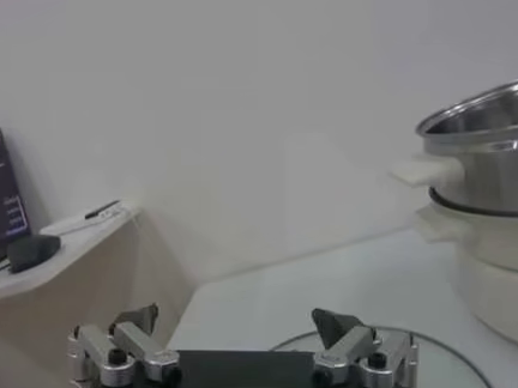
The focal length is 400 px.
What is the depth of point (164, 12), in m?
0.71
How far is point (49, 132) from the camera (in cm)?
82.3
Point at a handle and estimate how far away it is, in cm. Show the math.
Position in the image: (428, 170)
Edge pixels: (390, 170), (463, 170)
Size in pixels = 463 - 390 = 73 px
Actual size ~ 7.2 cm
Depth = focal length * actual size / size in pixels = 400 * 7.2 / 73 = 39.5 cm
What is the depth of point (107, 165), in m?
0.82
